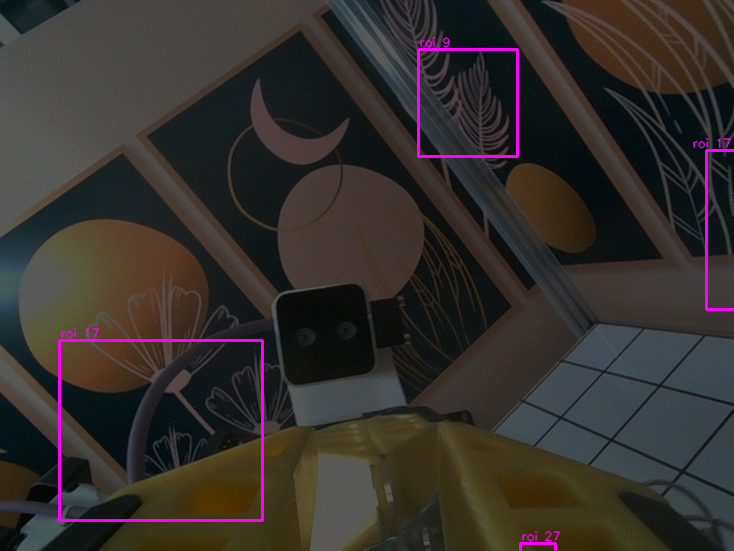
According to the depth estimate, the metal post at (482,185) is 32 in from the camera.
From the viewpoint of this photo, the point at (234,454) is 3 in away.
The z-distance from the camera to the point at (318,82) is 30 in.
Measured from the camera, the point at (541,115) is 24 in away.
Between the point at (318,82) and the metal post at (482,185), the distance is 13 in.
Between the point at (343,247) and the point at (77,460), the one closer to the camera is the point at (77,460).
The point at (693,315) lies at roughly 25 in from the camera.
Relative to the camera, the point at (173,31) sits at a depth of 28 in.
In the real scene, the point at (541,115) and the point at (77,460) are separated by 25 in, point to point.
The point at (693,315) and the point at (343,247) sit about 21 in from each other.
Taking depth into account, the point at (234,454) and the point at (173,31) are 31 in apart.
